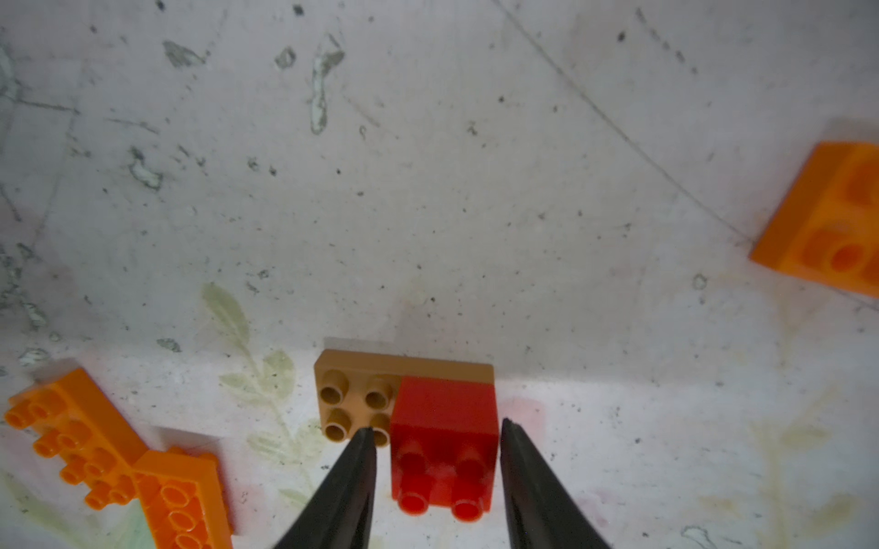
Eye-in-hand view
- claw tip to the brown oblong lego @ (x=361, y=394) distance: 31mm
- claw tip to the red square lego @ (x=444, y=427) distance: 10mm
